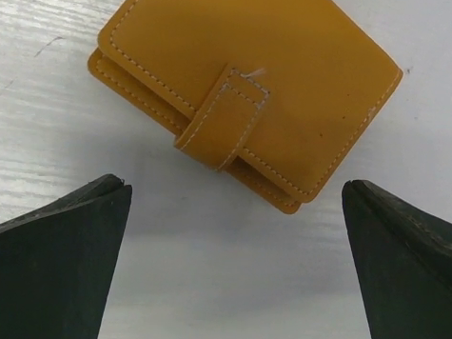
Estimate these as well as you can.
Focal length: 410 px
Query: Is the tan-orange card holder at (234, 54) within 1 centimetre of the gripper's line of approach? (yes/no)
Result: no
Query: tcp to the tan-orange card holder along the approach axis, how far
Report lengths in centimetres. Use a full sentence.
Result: Looking down the gripper's axis, the fingertips are behind the tan-orange card holder by 3.9 centimetres.
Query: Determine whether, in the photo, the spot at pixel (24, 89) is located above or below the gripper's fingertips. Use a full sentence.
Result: The spot at pixel (24, 89) appears above the gripper's fingertips in the photo.
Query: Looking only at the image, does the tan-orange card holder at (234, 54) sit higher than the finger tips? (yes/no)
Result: Yes.
